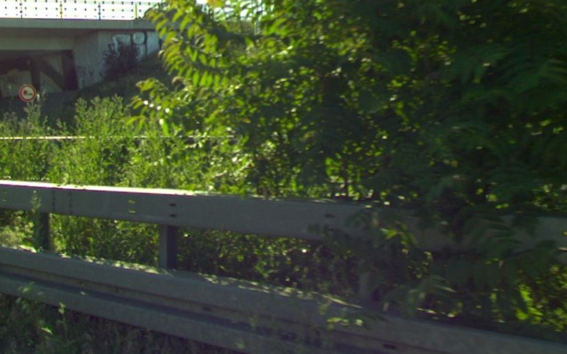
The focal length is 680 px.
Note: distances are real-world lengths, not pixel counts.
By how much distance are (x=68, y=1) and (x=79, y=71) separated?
14.2 feet

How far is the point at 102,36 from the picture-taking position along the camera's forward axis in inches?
1517

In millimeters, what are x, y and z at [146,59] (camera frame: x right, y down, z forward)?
(-7853, -6498, 38000)

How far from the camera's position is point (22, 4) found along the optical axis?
35536 mm

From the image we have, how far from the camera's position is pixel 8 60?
45.3 meters

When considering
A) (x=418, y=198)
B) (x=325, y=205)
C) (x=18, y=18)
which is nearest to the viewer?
(x=418, y=198)

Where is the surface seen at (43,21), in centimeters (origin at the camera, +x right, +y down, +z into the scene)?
(-1334, -840, 3619)

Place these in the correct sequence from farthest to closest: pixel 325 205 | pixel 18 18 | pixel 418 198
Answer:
pixel 18 18
pixel 325 205
pixel 418 198

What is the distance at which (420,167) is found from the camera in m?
3.34

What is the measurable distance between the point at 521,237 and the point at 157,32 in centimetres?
3963

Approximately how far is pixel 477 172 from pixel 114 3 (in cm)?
3874

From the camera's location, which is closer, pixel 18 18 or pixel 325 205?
pixel 325 205

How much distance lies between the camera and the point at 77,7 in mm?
37312

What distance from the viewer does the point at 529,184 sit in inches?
108

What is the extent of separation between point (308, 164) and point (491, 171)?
1074mm

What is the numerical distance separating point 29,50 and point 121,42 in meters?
6.89

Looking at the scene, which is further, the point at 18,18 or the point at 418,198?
the point at 18,18

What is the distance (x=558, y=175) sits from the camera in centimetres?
269

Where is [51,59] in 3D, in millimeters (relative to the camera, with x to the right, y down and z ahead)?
(-14570, -7163, 40987)

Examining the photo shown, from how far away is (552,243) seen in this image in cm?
260

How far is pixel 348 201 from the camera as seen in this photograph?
3217 mm

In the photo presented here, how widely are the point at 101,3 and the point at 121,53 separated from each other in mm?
3219
